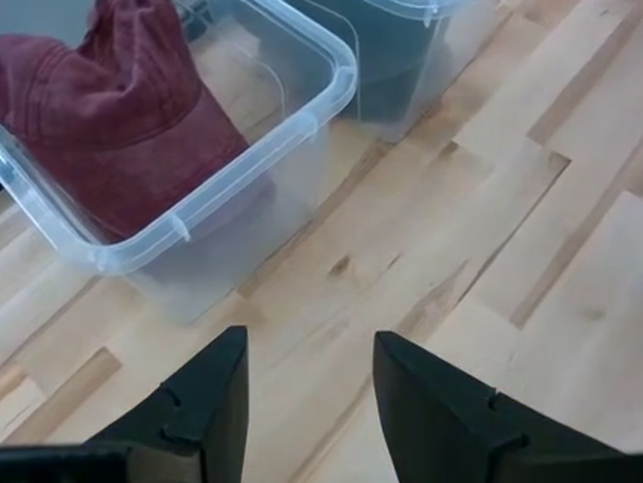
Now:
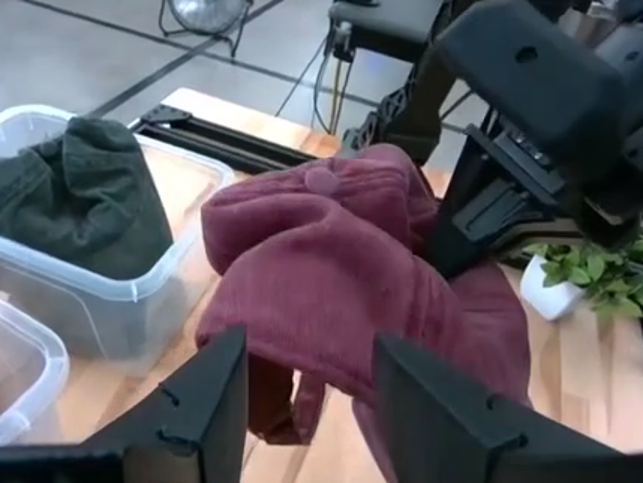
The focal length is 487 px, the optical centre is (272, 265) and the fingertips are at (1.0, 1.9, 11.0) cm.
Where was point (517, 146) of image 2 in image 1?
out of view
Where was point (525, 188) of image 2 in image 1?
out of view
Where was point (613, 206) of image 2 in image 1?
out of view
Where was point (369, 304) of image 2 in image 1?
out of view
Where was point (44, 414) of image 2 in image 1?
[328, 127]
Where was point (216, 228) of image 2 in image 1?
out of view
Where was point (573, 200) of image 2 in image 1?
out of view
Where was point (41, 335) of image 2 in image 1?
[330, 44]
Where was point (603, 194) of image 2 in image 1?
out of view
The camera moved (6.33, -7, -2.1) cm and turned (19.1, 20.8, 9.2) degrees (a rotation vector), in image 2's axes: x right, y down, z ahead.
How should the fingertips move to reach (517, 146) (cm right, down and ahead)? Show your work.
Match in image 1: out of view, so can't triangulate
Estimated depth ≈ 19.5 cm
Right of the camera = (x − centre x) × depth / focal length = (517 − 272) × 19.5 / 487 = 9.8 cm
Down from the camera = (y − centre y) × depth / focal length = (146 − 265) × 19.5 / 487 = -4.8 cm
From the fingertips = (right, down, depth) − fingertips = (9.8, -4.8, 19.5) − (1.0, 1.9, 11.0) = (8.8, -6.7, 8.5) cm
Between the fingers? no
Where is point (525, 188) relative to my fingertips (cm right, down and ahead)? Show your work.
Match in image 1: out of view, so can't triangulate
Estimated depth ≈ 19.2 cm
Right of the camera = (x − centre x) × depth / focal length = (525 − 272) × 19.2 / 487 = 10.0 cm
Down from the camera = (y − centre y) × depth / focal length = (188 − 265) × 19.2 / 487 = -3.0 cm
From the fingertips = (right, down, depth) − fingertips = (10.0, -3.0, 19.2) − (1.0, 1.9, 11.0) = (9.0, -4.9, 8.2) cm
Between the fingers? no
